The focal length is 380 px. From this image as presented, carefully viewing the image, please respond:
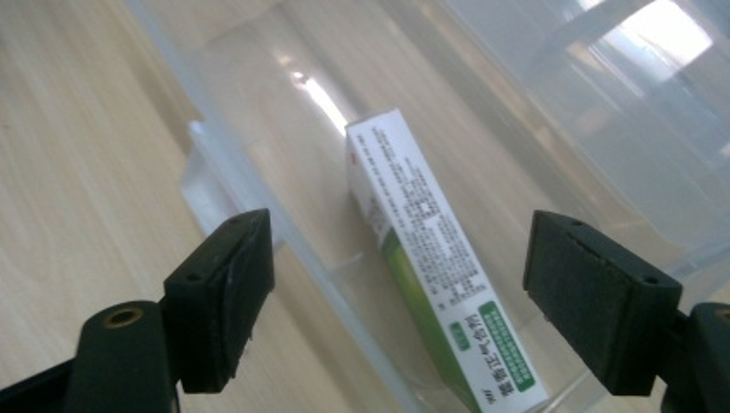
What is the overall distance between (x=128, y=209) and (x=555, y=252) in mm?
267

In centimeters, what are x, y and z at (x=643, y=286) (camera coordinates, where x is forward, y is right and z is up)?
(6.5, 4.9, -1.4)

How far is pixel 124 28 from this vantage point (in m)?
0.294

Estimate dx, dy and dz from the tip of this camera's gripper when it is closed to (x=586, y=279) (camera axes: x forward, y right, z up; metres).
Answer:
(-0.034, 0.038, -0.009)

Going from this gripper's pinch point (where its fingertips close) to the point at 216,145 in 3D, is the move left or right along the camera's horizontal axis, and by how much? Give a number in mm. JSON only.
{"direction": "left", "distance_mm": 74}

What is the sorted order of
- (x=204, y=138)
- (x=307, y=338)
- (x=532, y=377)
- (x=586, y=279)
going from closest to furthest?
(x=586, y=279) < (x=532, y=377) < (x=204, y=138) < (x=307, y=338)

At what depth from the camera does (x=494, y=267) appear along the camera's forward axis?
25.5 centimetres

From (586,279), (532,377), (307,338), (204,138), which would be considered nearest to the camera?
(586,279)

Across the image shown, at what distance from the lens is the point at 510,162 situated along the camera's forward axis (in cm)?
27.5

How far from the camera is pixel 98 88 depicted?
11.00 inches

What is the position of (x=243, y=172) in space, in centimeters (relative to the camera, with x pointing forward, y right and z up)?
(16.3, -5.3, 1.4)

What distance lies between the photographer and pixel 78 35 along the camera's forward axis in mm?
291

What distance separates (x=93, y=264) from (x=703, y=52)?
489 mm

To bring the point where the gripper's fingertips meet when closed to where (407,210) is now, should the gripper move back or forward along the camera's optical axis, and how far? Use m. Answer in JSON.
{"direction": "forward", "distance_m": 0.048}

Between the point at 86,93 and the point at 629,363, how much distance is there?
0.350 metres

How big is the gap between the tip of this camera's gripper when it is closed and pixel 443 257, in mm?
52

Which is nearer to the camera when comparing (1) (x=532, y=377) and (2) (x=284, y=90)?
(1) (x=532, y=377)

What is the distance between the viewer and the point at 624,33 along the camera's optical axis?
0.306m

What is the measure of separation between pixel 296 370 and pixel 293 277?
0.058 meters

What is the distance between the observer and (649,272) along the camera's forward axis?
0.069 metres

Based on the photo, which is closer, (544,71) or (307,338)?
(307,338)

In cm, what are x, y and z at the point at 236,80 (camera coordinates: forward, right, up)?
(28.4, -9.7, 9.6)

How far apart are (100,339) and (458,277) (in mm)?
125

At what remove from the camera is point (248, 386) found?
230mm

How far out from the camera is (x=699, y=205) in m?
0.272

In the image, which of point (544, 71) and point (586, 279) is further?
point (544, 71)

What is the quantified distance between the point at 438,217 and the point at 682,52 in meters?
0.300
